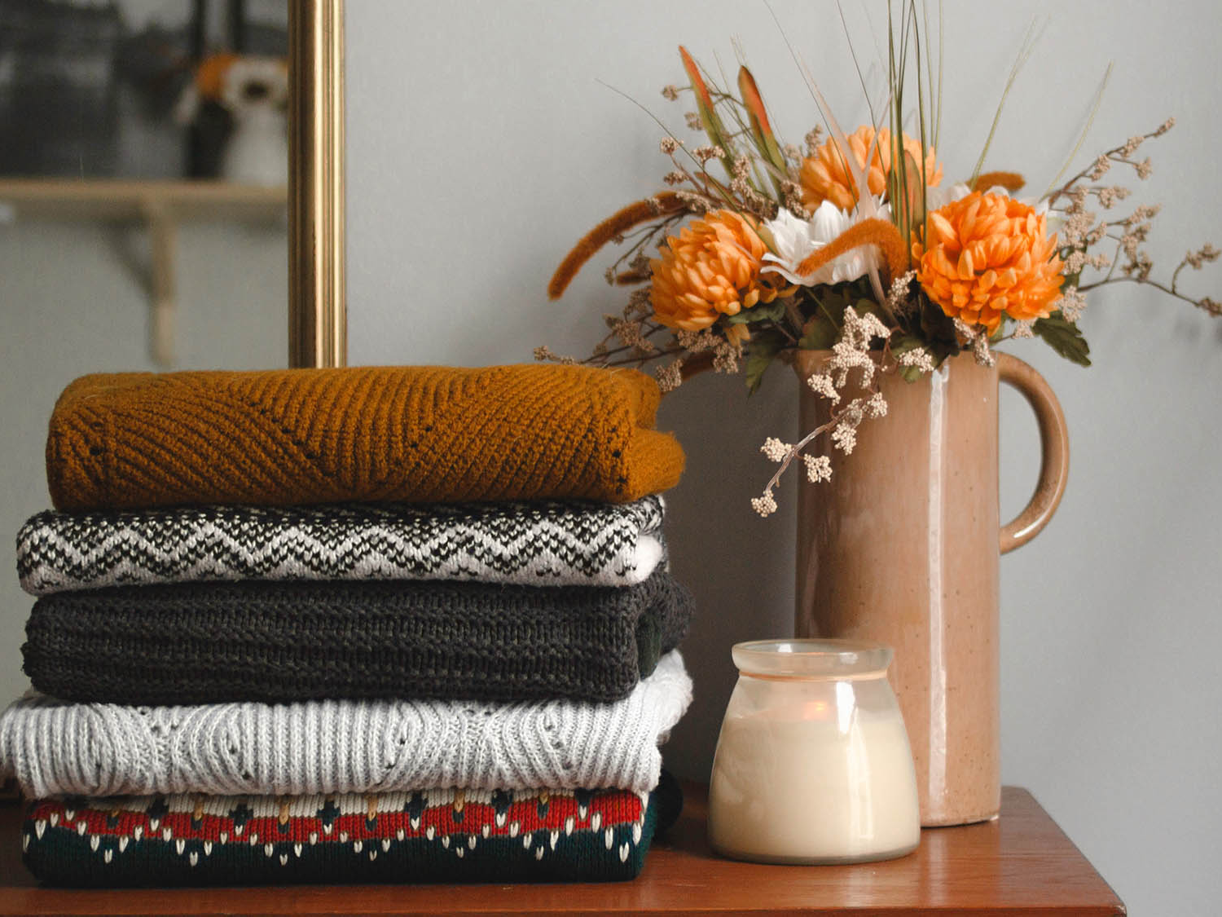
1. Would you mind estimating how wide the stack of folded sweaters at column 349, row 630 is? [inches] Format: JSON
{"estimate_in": 11.7}
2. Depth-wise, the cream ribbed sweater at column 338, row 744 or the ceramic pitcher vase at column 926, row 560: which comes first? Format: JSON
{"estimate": "cream ribbed sweater"}
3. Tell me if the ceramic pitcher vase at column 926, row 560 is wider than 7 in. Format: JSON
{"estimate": false}
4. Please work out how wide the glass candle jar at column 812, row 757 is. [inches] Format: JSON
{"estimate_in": 3.7}
